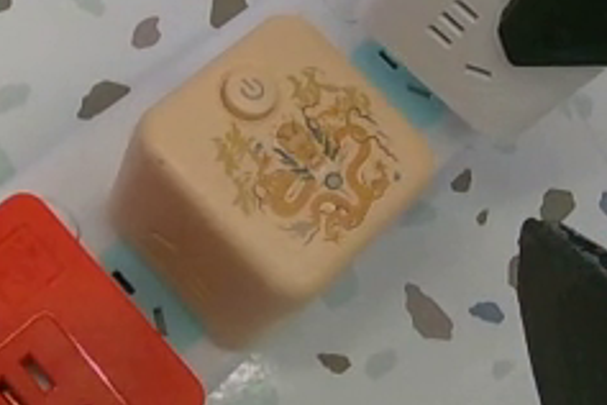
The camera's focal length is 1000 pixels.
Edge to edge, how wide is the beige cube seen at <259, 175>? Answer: The width across the beige cube seen at <259, 175> works out to 7.0 cm.
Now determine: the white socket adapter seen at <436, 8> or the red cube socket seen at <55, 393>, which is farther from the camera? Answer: Between the white socket adapter seen at <436, 8> and the red cube socket seen at <55, 393>, the one lying at greater depth is the white socket adapter.
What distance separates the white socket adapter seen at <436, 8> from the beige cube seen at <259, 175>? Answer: The 3D distance between the white socket adapter seen at <436, 8> and the beige cube seen at <259, 175> comes to 7.4 cm.
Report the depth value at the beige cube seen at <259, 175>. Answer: The estimated depth of the beige cube seen at <259, 175> from the camera is 22.4 cm.
